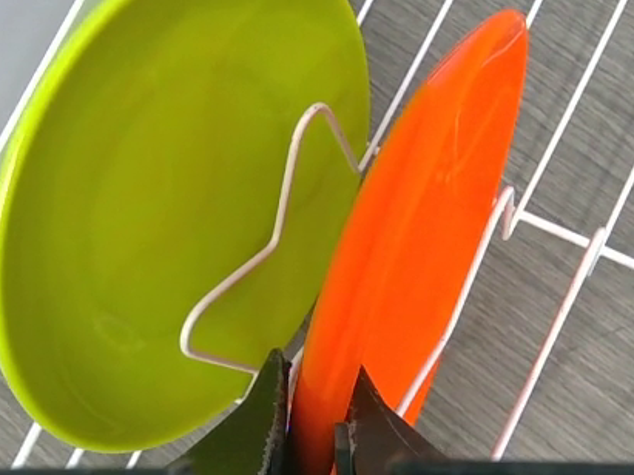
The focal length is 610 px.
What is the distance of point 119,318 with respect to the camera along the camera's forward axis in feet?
0.557

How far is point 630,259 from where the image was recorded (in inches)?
9.22

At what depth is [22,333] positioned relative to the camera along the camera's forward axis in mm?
136

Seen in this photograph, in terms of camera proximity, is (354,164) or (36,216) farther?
(354,164)

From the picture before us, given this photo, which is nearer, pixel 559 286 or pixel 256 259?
pixel 256 259

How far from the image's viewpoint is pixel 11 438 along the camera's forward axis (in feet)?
0.833

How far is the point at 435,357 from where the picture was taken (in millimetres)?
222

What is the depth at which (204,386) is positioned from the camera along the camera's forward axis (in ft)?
0.656

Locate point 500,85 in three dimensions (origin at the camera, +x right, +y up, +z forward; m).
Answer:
(0.048, 0.040, 0.162)

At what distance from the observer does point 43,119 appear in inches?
4.60

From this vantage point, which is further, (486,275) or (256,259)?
(486,275)

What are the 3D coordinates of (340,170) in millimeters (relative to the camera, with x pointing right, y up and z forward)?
(8, 24, 224)

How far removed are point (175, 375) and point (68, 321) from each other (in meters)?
0.047

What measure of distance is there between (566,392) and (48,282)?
18.8cm

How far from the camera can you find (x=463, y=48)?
0.123m

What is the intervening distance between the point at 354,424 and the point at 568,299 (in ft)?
0.544

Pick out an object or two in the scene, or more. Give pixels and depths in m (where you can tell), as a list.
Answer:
- orange plate (431,213)
- green plate (167,182): 0.165 m
